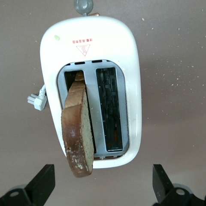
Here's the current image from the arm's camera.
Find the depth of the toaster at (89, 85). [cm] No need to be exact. approximately 22 cm
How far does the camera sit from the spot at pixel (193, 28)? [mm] approximately 329 mm
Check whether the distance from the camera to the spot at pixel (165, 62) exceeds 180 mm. yes
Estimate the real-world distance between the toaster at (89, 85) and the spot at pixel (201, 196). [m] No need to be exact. approximately 0.52 m
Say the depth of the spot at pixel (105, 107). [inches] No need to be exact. approximately 10 in
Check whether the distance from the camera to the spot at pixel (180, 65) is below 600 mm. yes
